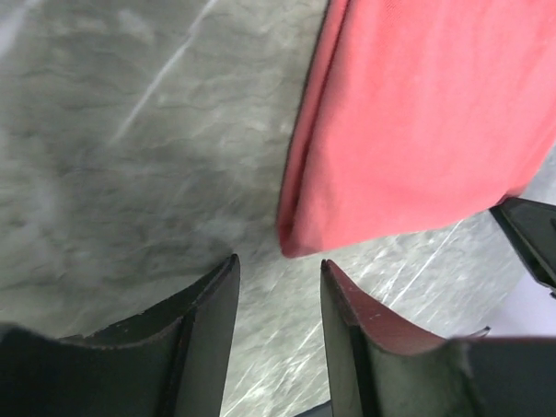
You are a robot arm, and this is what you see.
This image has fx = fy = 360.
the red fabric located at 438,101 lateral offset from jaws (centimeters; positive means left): -7.2
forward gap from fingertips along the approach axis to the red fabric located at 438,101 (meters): 0.069
